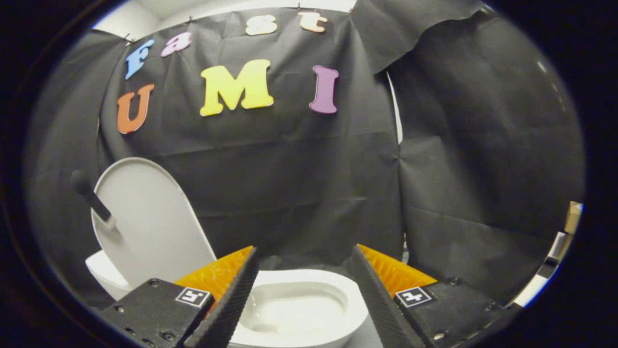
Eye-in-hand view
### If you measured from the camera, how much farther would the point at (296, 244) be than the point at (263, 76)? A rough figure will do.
9 inches

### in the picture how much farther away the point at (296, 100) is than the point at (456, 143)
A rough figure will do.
15 inches

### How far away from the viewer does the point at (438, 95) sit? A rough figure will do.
22 inches

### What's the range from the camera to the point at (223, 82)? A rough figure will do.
33 inches

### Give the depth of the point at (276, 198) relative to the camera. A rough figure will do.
40 inches

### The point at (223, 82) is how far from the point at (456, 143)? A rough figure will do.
46 inches

